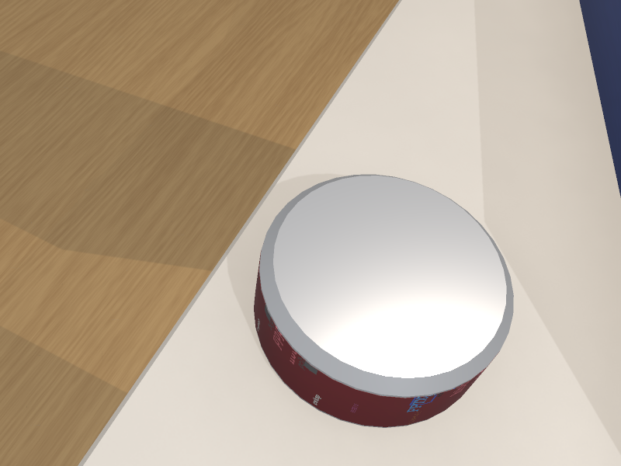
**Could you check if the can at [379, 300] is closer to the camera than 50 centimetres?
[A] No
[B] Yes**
B

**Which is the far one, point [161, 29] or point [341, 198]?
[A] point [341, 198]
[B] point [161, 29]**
B

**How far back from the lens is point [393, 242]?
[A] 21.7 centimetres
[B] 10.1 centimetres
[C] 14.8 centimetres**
A

